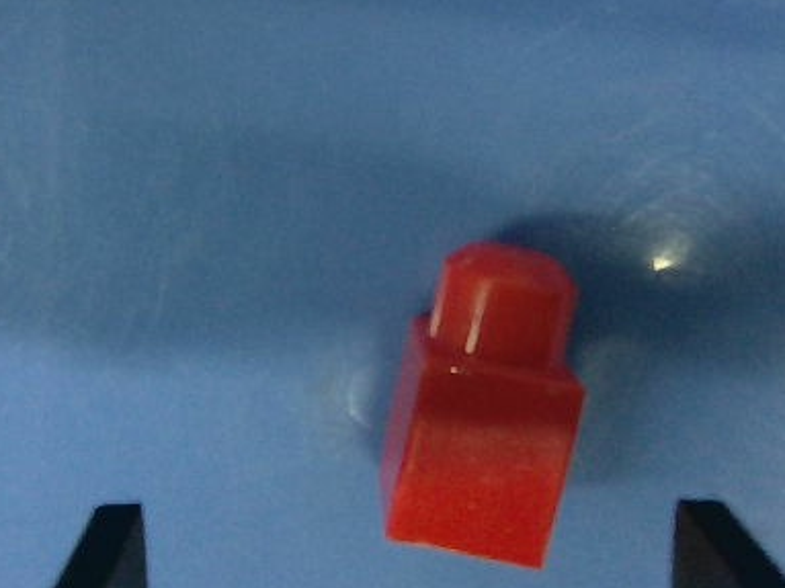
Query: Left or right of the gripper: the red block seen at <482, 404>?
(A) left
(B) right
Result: B
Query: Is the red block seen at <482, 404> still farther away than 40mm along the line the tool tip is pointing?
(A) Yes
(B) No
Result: B
